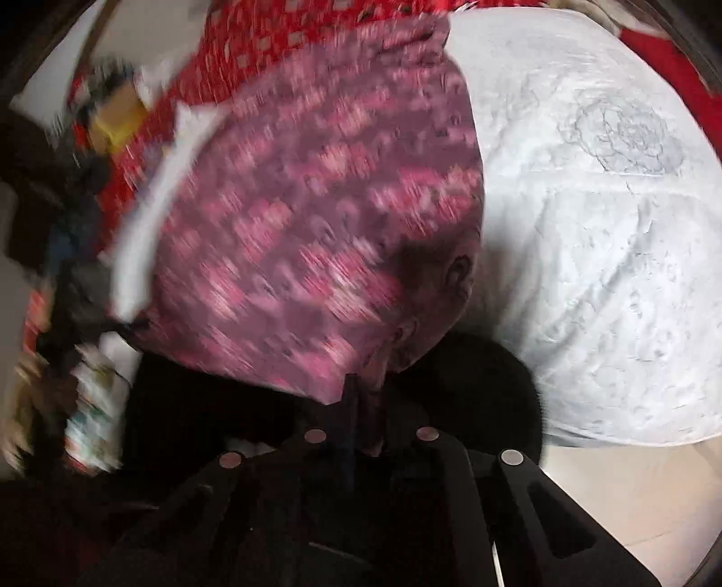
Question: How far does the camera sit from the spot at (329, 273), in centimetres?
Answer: 19.6

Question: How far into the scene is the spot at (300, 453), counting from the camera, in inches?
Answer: 2.8

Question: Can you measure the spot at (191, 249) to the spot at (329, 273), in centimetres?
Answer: 20.4

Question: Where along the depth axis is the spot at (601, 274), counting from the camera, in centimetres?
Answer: 11.4

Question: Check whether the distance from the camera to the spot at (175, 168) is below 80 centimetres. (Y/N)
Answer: Y

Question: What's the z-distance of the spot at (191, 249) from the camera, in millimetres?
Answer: 278

